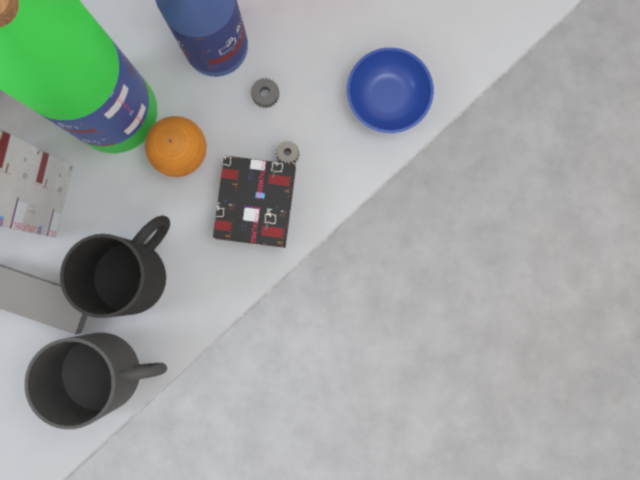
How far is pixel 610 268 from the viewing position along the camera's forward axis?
152.9cm

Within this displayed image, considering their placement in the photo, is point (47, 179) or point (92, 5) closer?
point (47, 179)

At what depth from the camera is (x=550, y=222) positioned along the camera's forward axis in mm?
1535

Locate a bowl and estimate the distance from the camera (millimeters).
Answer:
(390, 90), 801 millimeters

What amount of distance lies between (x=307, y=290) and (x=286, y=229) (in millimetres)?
767

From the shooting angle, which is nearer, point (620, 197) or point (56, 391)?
point (56, 391)

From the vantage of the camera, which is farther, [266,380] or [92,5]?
[266,380]

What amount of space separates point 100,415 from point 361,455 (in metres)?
0.898

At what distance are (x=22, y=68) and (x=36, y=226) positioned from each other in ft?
0.740

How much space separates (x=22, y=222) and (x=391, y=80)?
0.380 metres

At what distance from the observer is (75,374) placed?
0.782m

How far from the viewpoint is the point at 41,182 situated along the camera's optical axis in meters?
0.723

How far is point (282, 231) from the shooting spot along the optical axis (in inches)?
30.17

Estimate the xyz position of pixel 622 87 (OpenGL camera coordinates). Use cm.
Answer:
(59.4, 30.0, -155.3)

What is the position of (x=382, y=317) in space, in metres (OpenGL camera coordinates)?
(0.120, -0.149, -1.523)

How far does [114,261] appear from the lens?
789 mm

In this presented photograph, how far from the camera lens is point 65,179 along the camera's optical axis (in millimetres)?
784

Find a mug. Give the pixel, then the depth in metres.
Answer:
[84,379], 0.782 metres

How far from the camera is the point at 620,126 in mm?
1548
